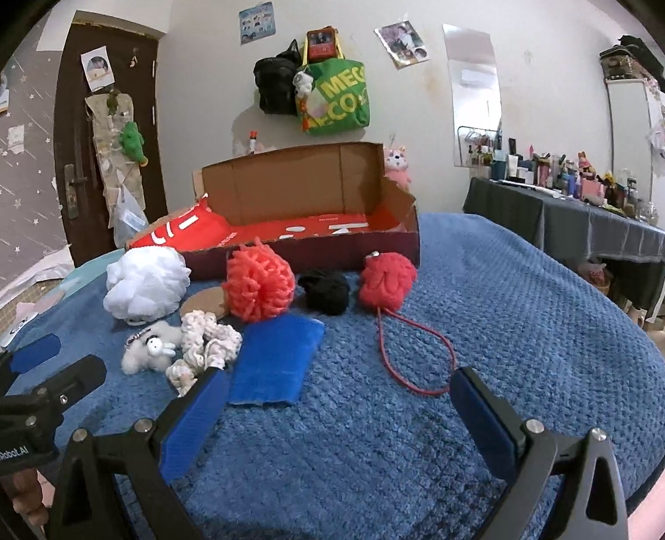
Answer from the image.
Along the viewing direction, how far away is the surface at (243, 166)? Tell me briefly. Around 18.6 inches.
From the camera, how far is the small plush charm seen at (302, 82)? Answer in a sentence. It's about 38.7 inches away.
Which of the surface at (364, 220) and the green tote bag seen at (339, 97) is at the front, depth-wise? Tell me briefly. Should be the surface at (364, 220).
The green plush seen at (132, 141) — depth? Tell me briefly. 39.3 inches.
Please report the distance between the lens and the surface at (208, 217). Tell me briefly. Close to 18.9 inches.
